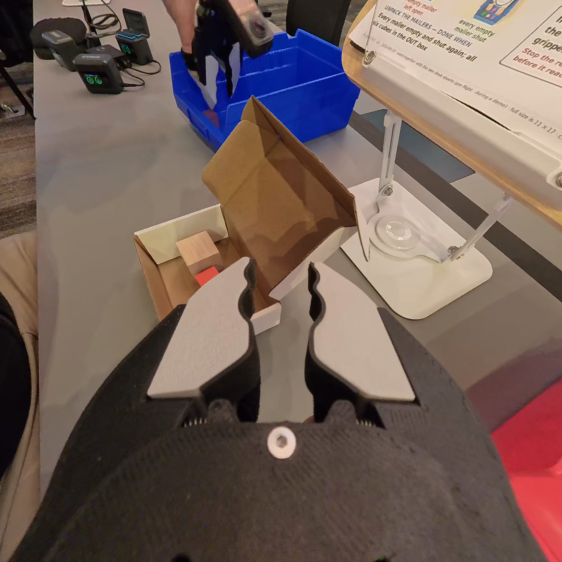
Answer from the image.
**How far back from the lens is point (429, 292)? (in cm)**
Around 29.5 centimetres.

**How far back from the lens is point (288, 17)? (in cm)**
Around 112.3 centimetres.

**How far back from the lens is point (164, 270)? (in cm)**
Around 30.3 centimetres.

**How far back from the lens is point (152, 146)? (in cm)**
Around 44.3 centimetres.

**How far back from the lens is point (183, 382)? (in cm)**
Around 6.4 centimetres.

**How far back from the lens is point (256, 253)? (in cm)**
Around 25.3 centimetres.

